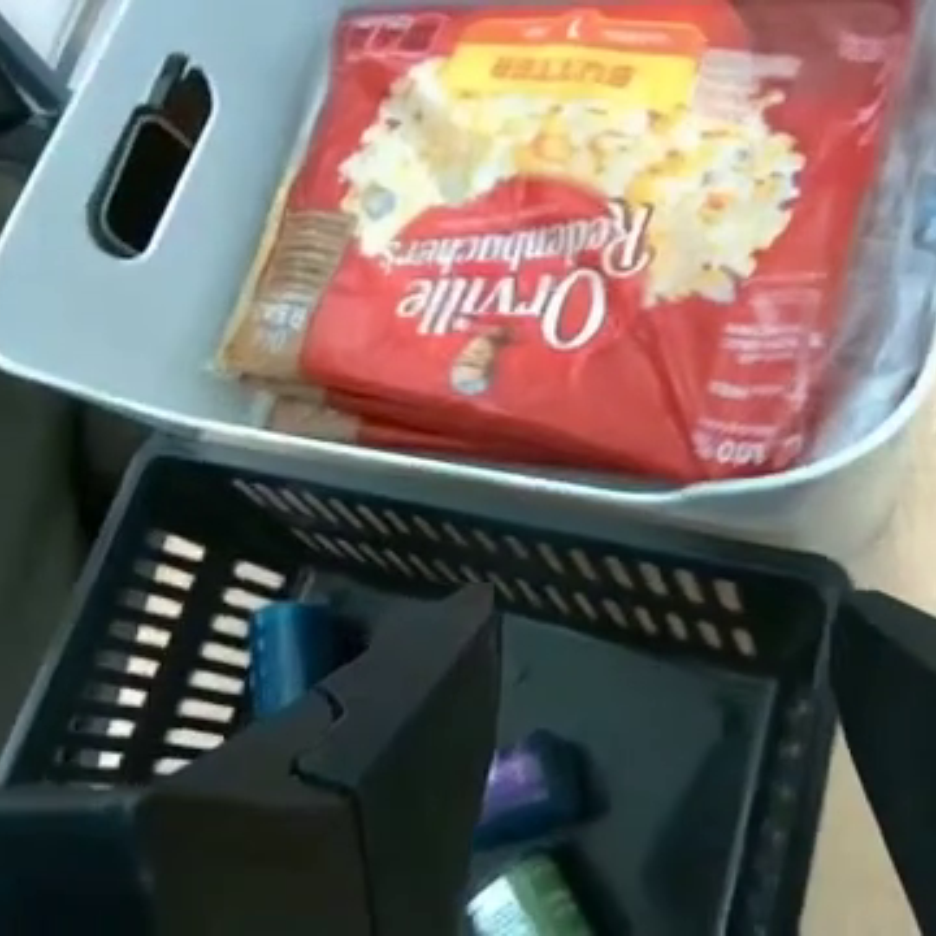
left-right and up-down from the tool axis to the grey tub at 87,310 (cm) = left 12.8 / up 2.2
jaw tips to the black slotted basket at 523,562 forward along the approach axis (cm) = 5.4
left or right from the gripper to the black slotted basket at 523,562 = left
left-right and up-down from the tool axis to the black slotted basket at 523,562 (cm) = left 2.2 / down 2.0
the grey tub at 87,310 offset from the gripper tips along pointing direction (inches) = 4.0
